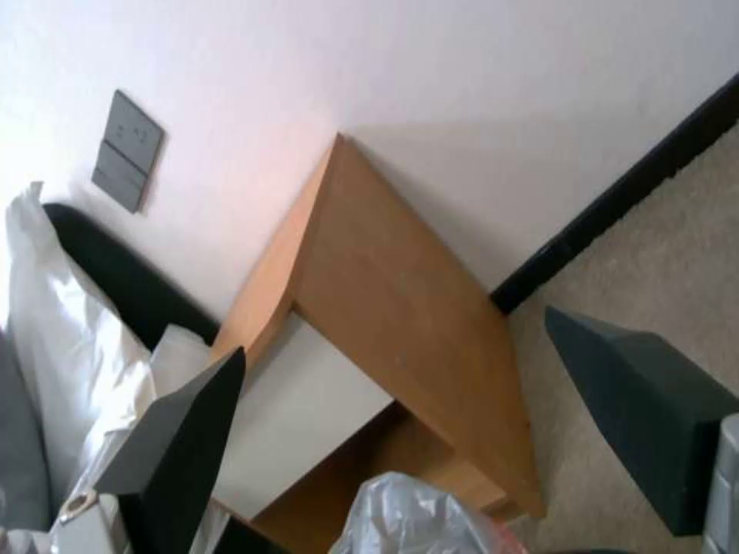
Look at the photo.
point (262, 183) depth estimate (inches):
27.1
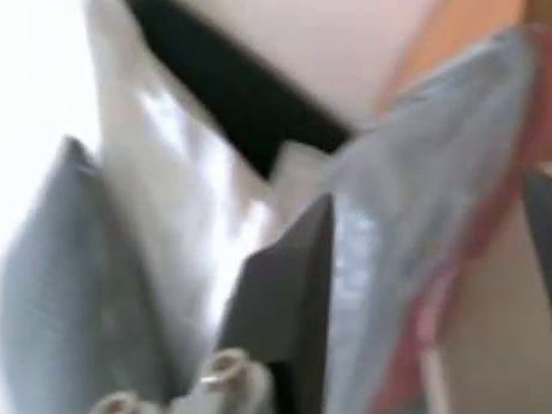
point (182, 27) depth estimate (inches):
34.9
